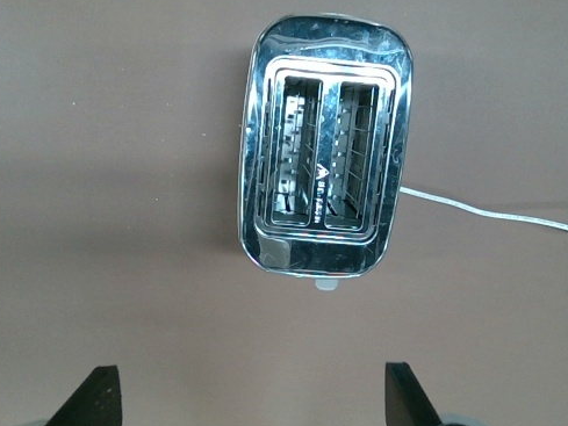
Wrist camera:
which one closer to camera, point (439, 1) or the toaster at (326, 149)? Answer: toaster at (326, 149)
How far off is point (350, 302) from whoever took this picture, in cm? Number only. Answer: 64.9
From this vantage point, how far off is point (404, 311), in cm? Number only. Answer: 65.3
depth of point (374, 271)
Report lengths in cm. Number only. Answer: 63.9
